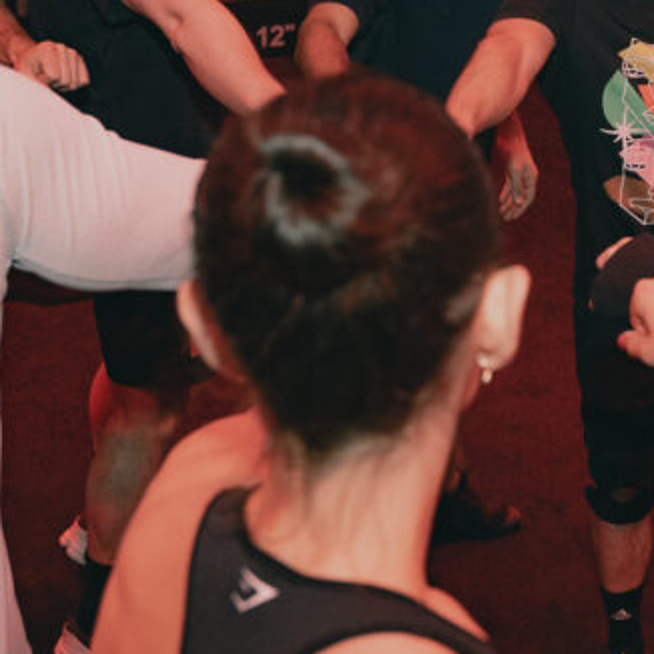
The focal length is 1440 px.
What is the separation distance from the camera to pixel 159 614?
3.07 ft

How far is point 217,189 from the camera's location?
0.87 meters

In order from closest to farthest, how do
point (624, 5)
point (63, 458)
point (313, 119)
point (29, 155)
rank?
point (313, 119) < point (29, 155) < point (624, 5) < point (63, 458)

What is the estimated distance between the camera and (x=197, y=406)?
12.7 ft

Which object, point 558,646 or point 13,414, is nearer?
point 558,646

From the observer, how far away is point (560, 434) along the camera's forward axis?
12.0 ft

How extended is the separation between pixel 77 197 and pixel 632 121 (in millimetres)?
1322

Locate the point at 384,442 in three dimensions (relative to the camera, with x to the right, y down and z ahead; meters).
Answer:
(0.04, 0.07, 0.90)

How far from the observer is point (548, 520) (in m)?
3.26

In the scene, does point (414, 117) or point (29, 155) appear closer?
point (414, 117)

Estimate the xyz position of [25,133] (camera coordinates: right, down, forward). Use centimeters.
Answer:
(-26, -17, 126)

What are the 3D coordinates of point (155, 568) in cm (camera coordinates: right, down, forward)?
(-11, 16, 96)

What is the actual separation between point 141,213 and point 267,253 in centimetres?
54

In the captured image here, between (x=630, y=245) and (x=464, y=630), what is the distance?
639 millimetres

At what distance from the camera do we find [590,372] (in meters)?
2.46

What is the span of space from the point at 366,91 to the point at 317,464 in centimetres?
23

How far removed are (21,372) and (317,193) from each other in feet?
11.1

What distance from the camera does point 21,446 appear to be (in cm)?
367

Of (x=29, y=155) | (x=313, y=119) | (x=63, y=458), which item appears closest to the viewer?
(x=313, y=119)

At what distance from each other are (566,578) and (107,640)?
2.13 m

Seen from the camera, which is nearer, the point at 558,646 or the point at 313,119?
the point at 313,119

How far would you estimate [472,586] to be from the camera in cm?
300

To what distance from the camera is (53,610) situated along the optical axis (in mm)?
2968
